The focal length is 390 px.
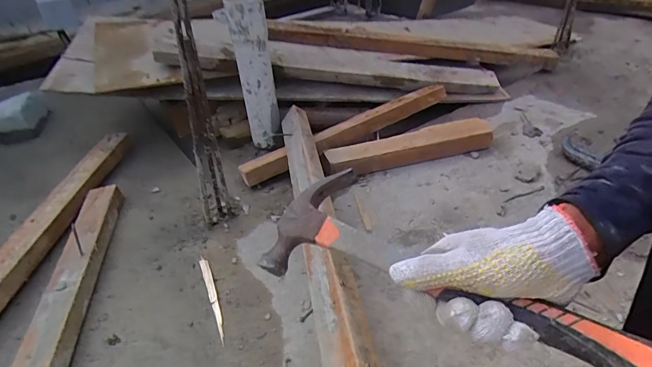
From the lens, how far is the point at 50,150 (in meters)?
1.130

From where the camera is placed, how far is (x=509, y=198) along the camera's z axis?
760 mm

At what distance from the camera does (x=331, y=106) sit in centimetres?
102.8

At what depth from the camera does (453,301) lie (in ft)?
1.034

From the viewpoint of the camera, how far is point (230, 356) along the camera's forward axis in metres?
0.552

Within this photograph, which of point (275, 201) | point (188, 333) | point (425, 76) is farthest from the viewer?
point (425, 76)

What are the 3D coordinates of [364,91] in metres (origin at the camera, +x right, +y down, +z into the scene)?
(0.097, -0.234, 1.000)

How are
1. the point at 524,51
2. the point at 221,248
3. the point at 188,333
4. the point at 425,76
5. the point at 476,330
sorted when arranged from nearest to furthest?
1. the point at 476,330
2. the point at 188,333
3. the point at 221,248
4. the point at 425,76
5. the point at 524,51

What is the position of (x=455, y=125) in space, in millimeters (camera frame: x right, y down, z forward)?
(292, -130, 889)

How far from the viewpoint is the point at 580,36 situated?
4.422 feet

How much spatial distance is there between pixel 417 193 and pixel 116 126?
37.64 inches

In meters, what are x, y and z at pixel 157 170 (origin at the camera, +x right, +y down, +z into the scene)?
(-0.414, -0.031, 0.965)

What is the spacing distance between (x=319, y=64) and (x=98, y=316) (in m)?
0.703

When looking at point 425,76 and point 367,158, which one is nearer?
point 367,158

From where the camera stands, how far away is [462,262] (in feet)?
0.984

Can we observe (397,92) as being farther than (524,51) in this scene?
No

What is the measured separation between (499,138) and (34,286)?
1002 mm

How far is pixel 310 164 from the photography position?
71.6 cm

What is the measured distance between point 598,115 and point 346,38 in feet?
2.200

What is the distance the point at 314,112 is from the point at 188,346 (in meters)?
0.644

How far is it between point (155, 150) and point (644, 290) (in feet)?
3.306

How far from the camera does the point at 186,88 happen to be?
0.588 meters
